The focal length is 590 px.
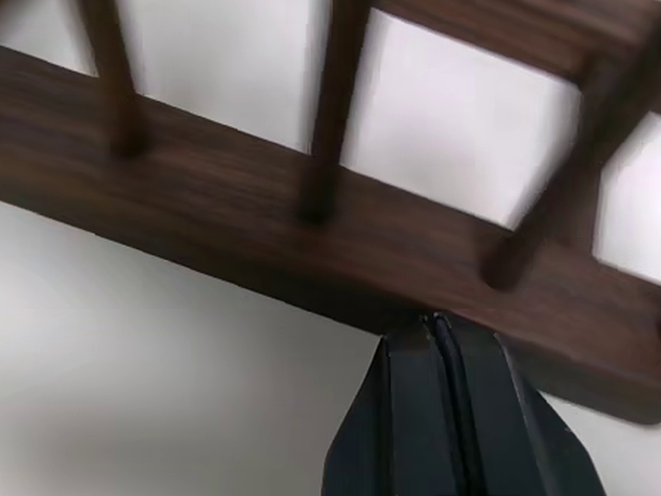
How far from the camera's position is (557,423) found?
69 millimetres

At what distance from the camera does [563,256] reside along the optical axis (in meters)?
0.103

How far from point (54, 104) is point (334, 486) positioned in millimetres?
82

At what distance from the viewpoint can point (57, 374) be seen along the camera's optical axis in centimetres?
10.6

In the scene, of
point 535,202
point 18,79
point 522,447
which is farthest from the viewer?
point 18,79

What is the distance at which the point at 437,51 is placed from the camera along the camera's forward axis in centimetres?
17.2

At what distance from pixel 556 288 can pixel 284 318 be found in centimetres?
5.0

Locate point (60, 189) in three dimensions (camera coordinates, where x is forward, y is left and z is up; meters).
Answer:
(0.102, 0.045, 0.010)

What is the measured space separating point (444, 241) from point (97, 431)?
0.068 m

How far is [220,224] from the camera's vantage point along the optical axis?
0.099 meters

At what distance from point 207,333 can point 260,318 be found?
1.0cm

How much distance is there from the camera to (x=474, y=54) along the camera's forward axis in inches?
6.85

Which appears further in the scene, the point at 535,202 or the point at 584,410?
the point at 584,410

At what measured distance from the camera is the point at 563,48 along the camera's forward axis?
169mm

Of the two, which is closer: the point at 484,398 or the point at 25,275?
the point at 484,398

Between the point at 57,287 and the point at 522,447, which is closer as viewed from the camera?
the point at 522,447

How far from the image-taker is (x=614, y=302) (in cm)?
10.0

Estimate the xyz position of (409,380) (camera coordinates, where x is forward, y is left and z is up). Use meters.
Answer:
(0.073, -0.010, -0.017)

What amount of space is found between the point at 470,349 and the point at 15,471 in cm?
7.9

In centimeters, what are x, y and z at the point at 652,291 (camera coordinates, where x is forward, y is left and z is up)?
(10.1, -5.8, -0.8)

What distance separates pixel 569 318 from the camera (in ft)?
0.319

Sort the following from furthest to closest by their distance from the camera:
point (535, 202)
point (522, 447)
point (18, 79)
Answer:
1. point (18, 79)
2. point (535, 202)
3. point (522, 447)

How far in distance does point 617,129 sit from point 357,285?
1.79 inches
